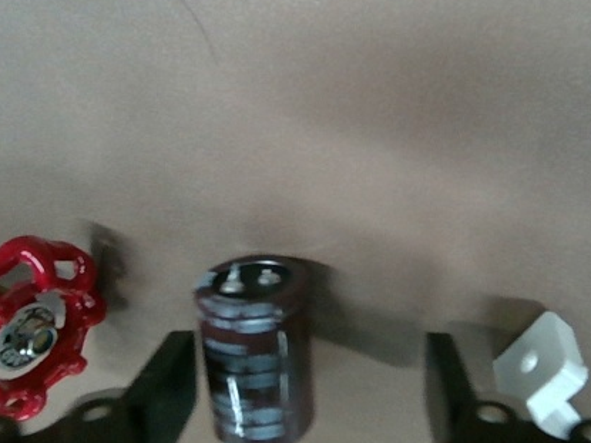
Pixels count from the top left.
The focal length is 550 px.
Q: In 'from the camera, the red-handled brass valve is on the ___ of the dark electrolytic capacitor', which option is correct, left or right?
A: left
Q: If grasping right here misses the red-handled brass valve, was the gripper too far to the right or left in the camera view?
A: right
